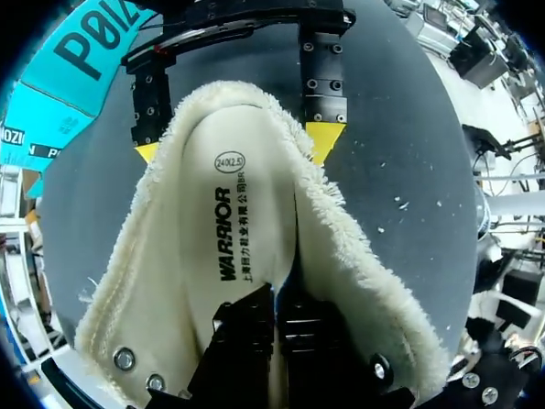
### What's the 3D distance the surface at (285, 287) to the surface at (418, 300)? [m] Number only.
0.117

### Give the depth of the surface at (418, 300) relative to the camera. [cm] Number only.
11.0

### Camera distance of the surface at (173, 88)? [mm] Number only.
134

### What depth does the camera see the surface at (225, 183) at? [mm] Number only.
99

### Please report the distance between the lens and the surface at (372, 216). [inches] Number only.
4.6

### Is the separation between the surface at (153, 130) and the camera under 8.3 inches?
Yes

